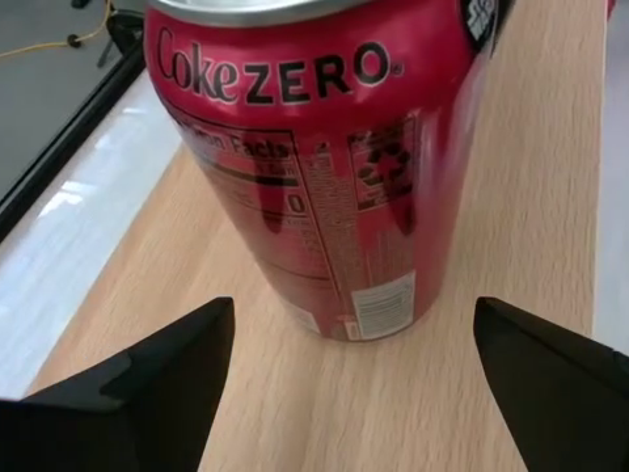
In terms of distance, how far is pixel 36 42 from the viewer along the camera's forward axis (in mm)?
2154

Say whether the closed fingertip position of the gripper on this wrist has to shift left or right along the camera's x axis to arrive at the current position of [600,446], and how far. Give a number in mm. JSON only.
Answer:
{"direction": "right", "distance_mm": 35}

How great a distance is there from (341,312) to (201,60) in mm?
78

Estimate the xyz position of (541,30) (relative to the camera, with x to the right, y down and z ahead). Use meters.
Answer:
(0.119, -0.108, 0.222)

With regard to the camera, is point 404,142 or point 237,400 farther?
point 237,400

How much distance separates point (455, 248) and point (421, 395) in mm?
58

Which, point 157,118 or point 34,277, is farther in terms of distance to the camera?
point 157,118

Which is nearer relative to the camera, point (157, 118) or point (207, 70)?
point (207, 70)

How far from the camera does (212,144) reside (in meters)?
0.074

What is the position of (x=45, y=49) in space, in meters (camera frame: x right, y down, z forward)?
(-1.368, -0.948, 2.129)

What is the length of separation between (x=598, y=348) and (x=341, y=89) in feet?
0.211

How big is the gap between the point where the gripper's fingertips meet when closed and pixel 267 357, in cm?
5.7

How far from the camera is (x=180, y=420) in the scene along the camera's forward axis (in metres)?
0.075

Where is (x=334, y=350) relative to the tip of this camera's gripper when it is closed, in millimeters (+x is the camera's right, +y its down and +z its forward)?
(-2, 21, 41)

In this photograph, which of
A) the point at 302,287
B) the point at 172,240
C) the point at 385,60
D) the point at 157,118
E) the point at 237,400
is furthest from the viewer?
the point at 157,118

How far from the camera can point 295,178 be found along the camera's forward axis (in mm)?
75

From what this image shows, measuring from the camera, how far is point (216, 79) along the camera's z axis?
0.218 feet

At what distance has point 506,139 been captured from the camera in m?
0.188

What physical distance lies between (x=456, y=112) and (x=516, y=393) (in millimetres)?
58

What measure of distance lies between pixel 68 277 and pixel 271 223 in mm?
354

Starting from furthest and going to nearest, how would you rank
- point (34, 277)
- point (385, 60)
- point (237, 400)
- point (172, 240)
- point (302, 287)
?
point (34, 277) > point (172, 240) > point (237, 400) > point (302, 287) > point (385, 60)

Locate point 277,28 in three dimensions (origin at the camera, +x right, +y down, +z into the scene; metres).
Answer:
(-0.006, -0.031, 0.063)

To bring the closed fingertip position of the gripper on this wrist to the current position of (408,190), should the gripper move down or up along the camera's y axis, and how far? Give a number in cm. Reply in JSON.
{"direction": "up", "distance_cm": 2.9}

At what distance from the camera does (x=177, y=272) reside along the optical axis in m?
0.179

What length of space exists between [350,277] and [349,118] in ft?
0.154

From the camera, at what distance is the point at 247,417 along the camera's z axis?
143mm

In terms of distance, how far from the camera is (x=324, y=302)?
117 mm
